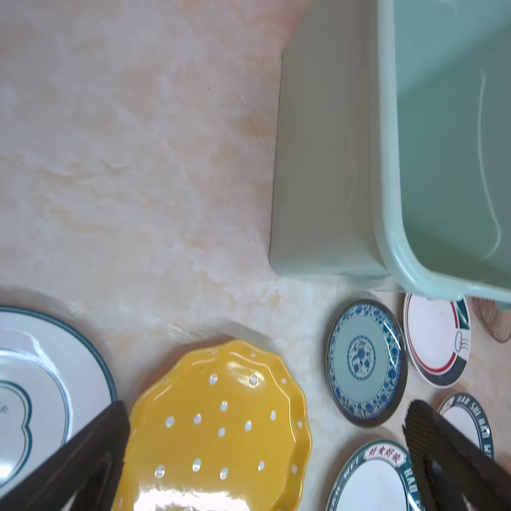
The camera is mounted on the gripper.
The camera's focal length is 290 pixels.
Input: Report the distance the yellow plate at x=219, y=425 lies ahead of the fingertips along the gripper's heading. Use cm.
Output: 12.1 centimeters
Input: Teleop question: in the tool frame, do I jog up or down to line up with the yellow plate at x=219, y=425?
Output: down
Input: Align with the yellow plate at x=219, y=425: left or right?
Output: left
